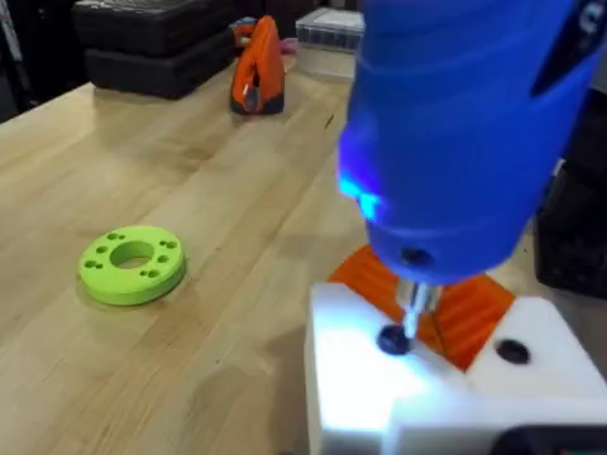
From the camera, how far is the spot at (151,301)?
38.2 centimetres.
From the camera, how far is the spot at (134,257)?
42.0 centimetres.
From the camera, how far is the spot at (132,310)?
37.3 centimetres.
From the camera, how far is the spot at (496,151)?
10.2 centimetres.
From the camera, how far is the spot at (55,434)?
28.8 centimetres.
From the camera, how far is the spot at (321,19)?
81.5 centimetres.
